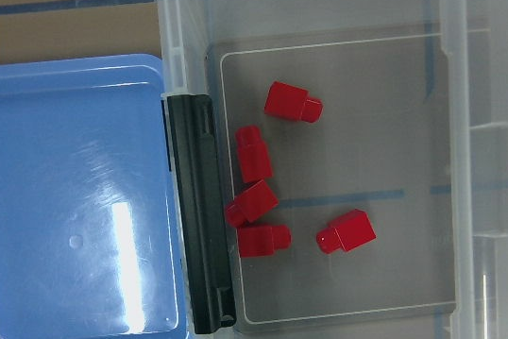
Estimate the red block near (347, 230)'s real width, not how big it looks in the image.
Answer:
Best guess: 0.037 meters.
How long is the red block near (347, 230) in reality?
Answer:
0.059 meters end to end.
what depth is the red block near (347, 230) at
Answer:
It's 0.468 meters away.
